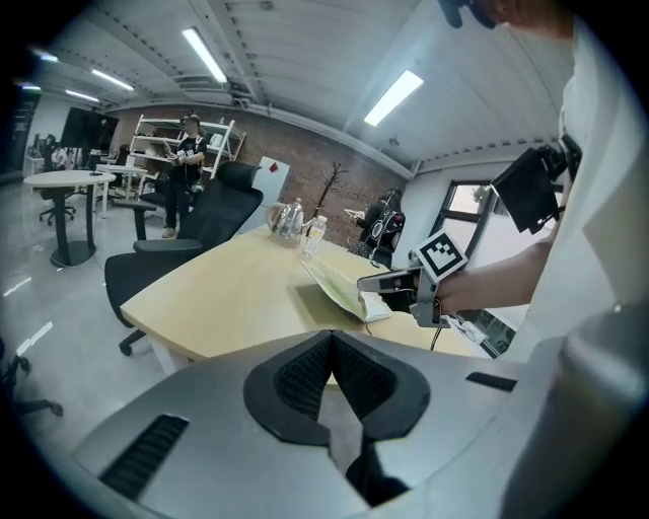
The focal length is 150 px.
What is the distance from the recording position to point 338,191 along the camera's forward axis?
3187 mm

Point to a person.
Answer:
[187, 167]

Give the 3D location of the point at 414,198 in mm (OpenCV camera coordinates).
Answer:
(1910, -1317, 2977)

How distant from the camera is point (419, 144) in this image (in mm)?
2193

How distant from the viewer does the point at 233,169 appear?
736 millimetres

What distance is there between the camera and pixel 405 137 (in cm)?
217.8

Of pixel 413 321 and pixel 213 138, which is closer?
pixel 413 321

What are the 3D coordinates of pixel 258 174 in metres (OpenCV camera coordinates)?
(-1.236, -1.490, 2.406)

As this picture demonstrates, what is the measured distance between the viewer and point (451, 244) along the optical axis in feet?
0.64

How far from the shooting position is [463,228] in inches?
77.37

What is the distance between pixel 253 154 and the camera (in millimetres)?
2724

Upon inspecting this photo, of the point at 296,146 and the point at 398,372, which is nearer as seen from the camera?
the point at 398,372

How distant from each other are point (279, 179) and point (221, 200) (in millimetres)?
2048

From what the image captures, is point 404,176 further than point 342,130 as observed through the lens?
Yes

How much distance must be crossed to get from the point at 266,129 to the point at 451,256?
3934 mm

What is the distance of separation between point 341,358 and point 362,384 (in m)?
0.02

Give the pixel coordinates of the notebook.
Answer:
(340,286)

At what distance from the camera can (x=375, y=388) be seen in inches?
2.47

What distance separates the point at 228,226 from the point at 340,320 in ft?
2.37
